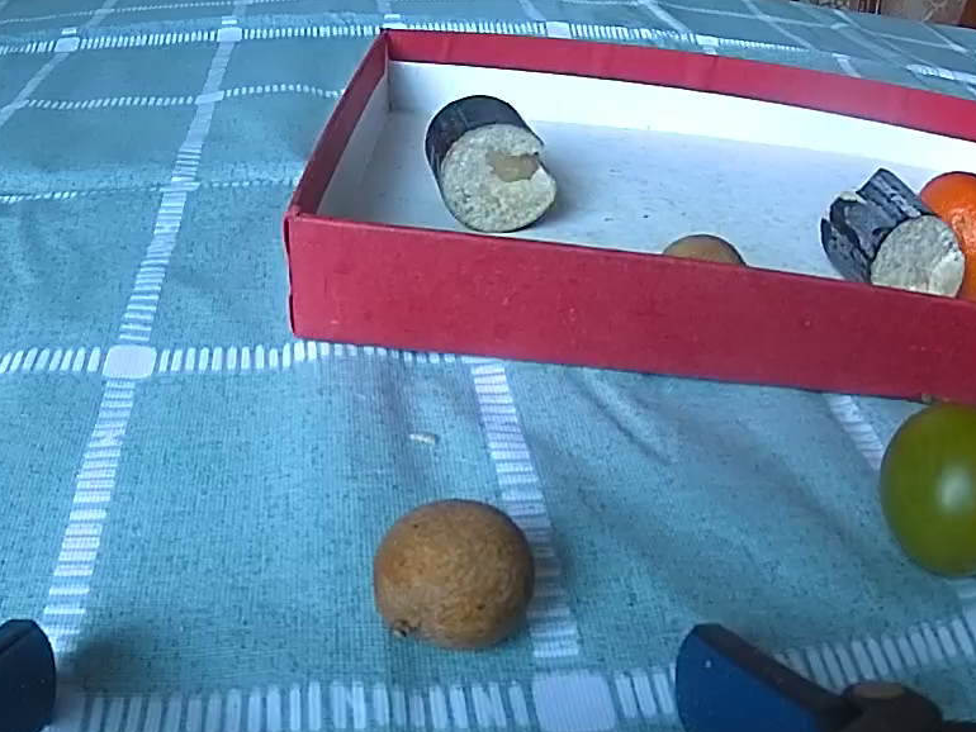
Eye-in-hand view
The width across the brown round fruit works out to 27 mm.
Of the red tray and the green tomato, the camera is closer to the green tomato.
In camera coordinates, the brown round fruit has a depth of 151 mm.
